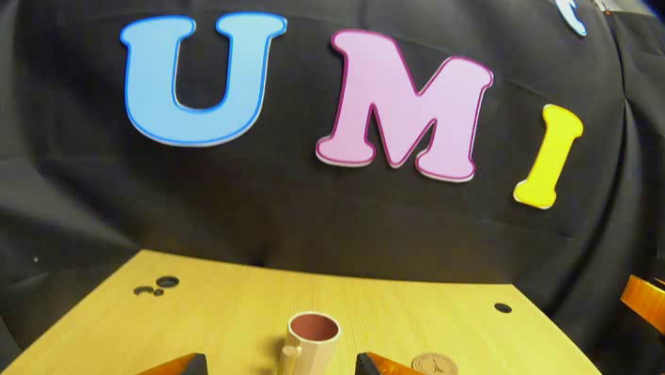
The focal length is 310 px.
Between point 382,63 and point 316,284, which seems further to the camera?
point 316,284

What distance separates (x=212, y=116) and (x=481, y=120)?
54.8 centimetres

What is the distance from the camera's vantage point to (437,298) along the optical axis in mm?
642

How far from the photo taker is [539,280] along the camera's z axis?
2.483 feet

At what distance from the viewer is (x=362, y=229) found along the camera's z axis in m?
0.646

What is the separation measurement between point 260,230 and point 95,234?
0.419 meters

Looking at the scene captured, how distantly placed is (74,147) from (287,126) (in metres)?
0.485

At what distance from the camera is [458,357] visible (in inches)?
16.96

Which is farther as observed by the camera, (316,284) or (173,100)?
(316,284)

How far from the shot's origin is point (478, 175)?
627mm

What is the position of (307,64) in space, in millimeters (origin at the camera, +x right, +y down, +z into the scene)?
(-38, -263, 520)

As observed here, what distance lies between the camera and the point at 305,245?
25.46 inches

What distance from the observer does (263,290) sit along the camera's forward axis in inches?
22.89

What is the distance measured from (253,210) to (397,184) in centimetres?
30.7

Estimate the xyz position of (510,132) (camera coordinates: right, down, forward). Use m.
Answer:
(0.415, -0.157, 0.601)

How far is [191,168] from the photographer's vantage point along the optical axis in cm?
55.9

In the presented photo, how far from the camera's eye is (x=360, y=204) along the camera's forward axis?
2.048 ft

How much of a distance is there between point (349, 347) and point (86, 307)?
1.631ft

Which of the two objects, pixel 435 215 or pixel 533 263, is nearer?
pixel 435 215

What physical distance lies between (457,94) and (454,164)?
17.0 cm

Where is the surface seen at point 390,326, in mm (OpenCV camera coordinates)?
(121, 297, 516)
